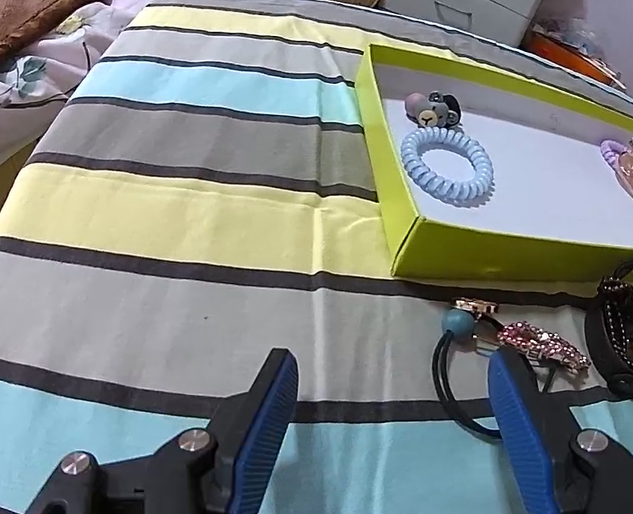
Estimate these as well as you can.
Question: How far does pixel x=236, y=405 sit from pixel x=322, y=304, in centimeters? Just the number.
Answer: 7.0

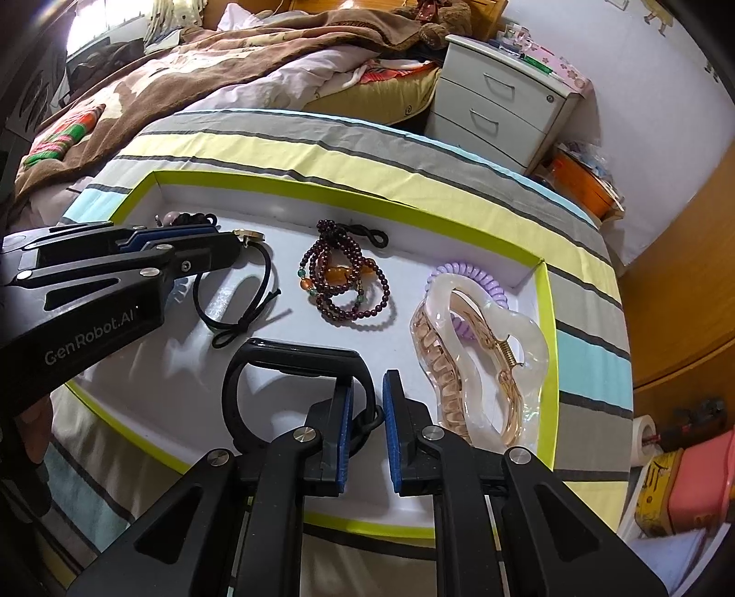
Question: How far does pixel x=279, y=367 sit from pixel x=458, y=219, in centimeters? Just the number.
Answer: 16.5

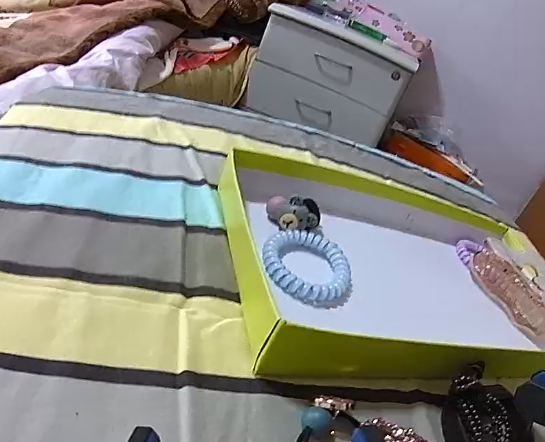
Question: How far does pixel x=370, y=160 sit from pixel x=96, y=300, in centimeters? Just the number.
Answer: 34.1

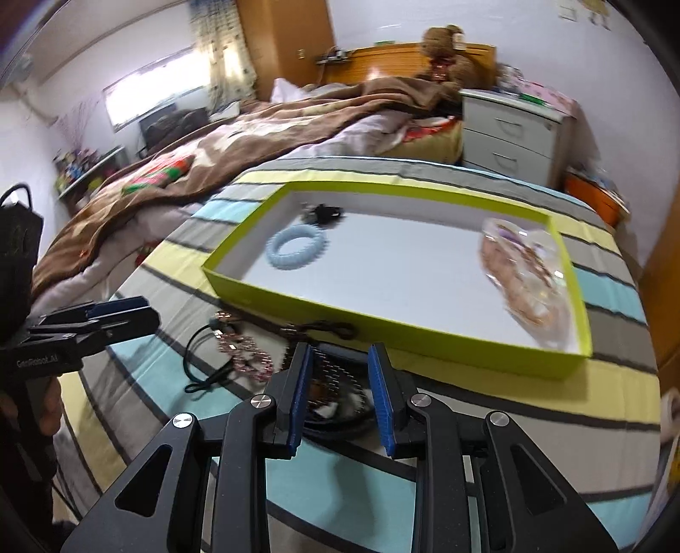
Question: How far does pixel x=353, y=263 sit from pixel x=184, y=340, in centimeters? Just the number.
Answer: 15.2

